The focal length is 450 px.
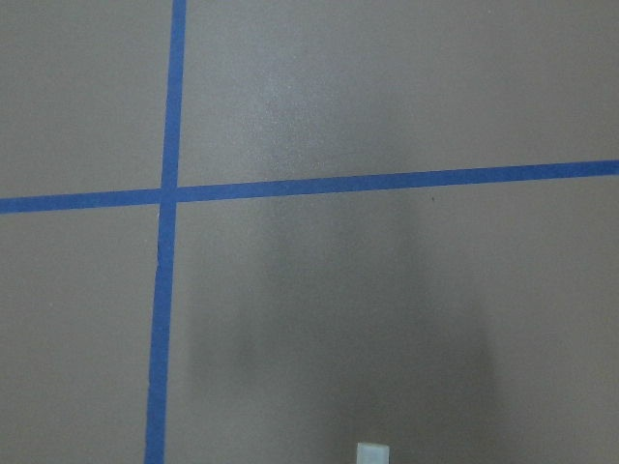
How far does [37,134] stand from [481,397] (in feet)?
1.022

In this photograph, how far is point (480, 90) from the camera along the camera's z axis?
297 mm

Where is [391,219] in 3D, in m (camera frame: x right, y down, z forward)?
(0.049, -0.006, 0.268)

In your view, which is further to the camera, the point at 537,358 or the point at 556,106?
the point at 556,106

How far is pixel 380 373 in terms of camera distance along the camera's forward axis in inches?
9.44

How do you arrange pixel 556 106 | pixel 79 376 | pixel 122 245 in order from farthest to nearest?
pixel 556 106
pixel 122 245
pixel 79 376

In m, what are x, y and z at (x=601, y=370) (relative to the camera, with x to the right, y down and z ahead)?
(0.157, 0.076, 0.240)

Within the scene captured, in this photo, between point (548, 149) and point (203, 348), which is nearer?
point (203, 348)

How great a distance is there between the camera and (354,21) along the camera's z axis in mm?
317

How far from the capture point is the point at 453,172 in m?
0.277

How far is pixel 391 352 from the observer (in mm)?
243

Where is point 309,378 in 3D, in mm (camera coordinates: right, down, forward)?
(0, 80, 239)

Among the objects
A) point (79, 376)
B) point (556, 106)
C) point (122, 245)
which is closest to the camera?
point (79, 376)

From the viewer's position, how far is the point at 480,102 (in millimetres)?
294

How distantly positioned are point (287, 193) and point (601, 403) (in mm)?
206

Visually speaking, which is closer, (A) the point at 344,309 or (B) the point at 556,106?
(A) the point at 344,309

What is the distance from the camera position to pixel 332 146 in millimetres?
284

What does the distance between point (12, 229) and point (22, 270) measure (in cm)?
2.8

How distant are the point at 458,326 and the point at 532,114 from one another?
0.150 meters

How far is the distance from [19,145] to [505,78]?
12.68 inches

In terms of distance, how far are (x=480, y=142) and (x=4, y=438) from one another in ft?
1.045

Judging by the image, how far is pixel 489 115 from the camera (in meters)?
0.291

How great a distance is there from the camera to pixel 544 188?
0.274m
